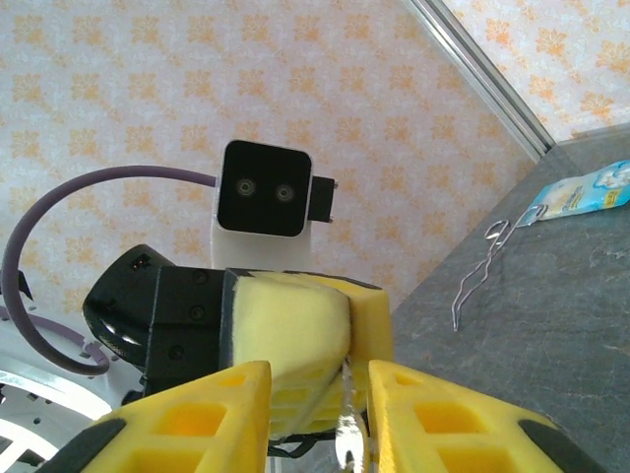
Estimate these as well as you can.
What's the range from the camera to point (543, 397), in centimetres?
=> 34 centimetres or so.
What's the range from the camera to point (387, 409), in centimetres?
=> 7 centimetres or so.
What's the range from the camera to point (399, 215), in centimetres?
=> 75 centimetres or so.
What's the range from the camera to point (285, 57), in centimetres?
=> 69 centimetres or so.
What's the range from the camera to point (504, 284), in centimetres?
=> 50 centimetres or so.
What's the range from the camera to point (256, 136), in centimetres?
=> 70 centimetres or so.
